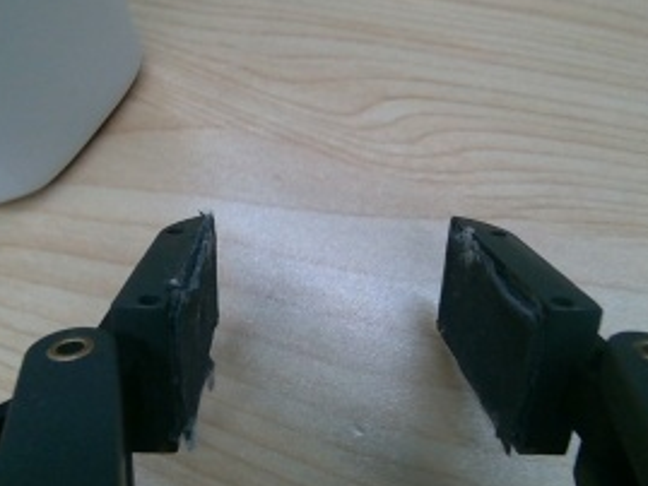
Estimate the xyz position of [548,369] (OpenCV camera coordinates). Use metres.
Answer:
(0.030, 0.017, 0.073)

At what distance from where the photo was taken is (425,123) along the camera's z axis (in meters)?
0.14

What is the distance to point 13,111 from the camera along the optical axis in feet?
0.36

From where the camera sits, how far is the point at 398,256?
12.3 centimetres

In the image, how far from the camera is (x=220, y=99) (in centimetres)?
14.6

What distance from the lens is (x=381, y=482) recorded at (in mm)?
100

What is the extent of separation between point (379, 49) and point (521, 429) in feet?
0.38

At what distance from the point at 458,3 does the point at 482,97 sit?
3.9 cm

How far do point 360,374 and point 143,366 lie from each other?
0.172ft

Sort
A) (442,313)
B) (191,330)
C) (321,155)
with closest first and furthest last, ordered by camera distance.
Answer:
(191,330) → (442,313) → (321,155)

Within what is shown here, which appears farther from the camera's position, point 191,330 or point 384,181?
point 384,181

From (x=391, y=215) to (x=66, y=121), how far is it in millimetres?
82

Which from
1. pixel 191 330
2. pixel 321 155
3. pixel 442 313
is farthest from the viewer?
pixel 321 155

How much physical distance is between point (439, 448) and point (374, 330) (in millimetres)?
26

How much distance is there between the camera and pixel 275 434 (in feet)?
0.34

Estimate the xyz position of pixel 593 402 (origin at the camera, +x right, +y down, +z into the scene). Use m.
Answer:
(0.035, 0.021, 0.071)

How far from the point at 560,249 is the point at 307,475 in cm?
7.6

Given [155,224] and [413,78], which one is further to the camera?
[413,78]

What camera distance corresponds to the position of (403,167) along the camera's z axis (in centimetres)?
13.5

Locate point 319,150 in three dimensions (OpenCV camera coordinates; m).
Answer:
(-0.001, -0.024, 0.138)

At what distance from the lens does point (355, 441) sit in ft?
0.34

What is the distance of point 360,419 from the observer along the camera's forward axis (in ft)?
0.35
